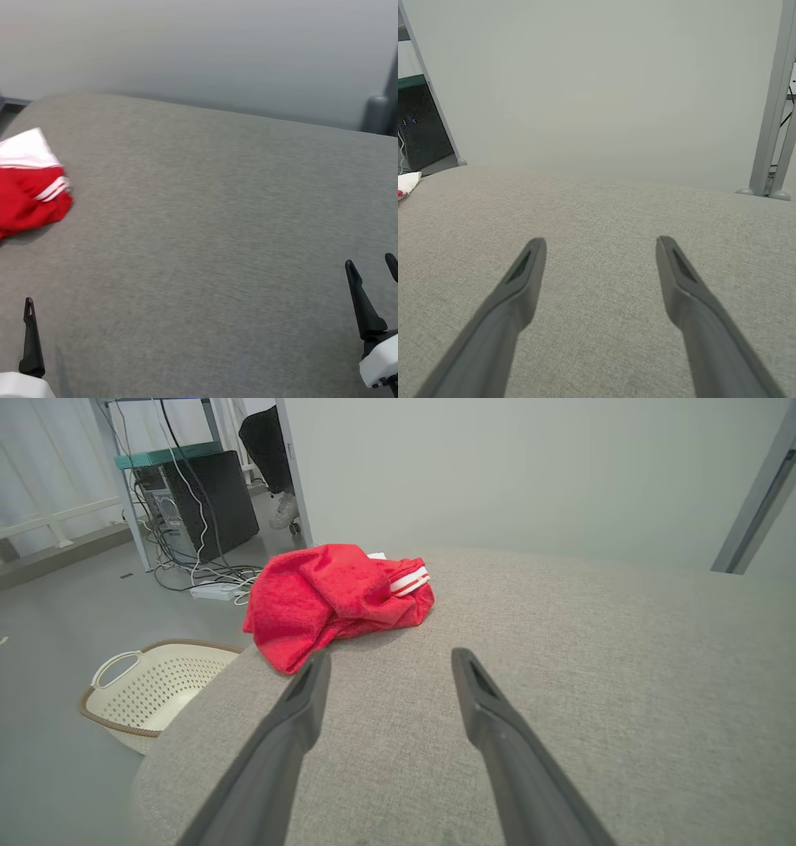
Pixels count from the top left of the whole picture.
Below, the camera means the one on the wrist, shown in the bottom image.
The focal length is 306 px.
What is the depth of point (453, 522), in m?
0.738
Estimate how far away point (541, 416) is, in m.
0.564
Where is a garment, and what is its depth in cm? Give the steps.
Location: (335, 596)
Edges: (315, 547), (350, 637)
Size in the image = √((350 - 315)² + (637 - 547)²) = 97 px
Actual size ≈ 8.7 cm
Depth = focal length × actual size / size in the image = 306 × 8.7 / 97 = 27.4 cm
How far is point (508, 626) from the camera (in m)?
0.283
